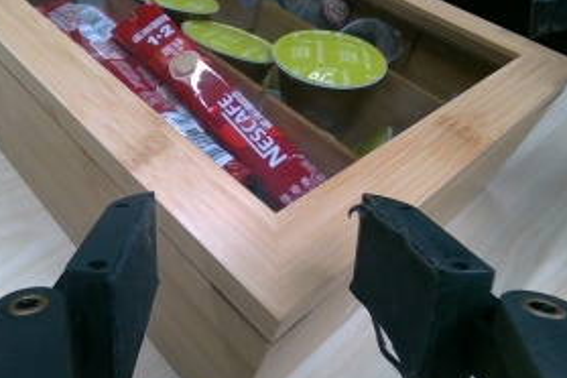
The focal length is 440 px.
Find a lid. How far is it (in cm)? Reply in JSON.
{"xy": [328, 59], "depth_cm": 19.9}
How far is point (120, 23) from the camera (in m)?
0.215
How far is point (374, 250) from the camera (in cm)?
8.8
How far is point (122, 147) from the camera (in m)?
0.134
